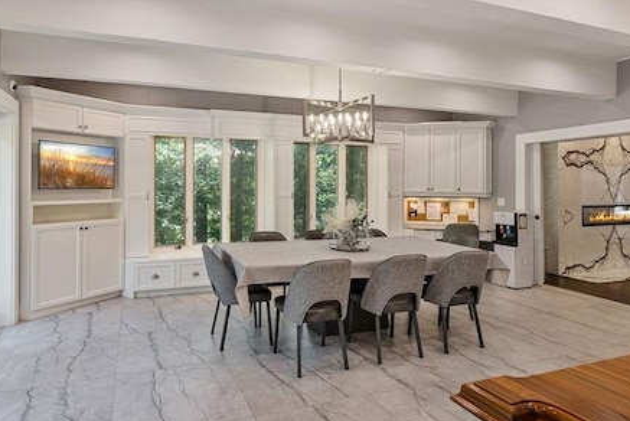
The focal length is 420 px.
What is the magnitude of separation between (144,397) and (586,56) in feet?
19.3

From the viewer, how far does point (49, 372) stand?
3112mm

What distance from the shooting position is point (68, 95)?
4346 millimetres

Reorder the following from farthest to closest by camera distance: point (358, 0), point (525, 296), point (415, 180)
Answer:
point (415, 180) > point (525, 296) > point (358, 0)

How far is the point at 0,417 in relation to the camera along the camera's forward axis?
250 centimetres

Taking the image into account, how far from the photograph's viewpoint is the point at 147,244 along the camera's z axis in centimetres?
532

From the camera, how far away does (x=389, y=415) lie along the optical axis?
281 cm

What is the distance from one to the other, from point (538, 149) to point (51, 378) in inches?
267

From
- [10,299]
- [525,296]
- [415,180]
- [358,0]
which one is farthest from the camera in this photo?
[415,180]

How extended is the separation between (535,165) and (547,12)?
172 inches

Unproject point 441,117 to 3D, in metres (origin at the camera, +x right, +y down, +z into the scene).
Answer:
(2.24, -1.70, 7.75)

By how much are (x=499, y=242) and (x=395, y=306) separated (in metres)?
3.61

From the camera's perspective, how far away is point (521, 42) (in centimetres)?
469

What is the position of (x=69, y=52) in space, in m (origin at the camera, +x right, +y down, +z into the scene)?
(-2.41, -1.55, 3.76)

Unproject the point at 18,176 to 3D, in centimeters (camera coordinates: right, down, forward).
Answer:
(-301, -34, 392)

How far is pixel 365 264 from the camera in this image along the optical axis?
3.77 metres

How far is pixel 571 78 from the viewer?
5196 millimetres

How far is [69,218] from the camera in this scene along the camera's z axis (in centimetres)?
491

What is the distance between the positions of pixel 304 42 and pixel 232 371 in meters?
2.80

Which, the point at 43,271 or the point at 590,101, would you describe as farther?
the point at 590,101

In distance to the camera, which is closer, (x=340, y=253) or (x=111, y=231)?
(x=340, y=253)

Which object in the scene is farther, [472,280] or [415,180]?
[415,180]

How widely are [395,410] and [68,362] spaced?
2540 millimetres
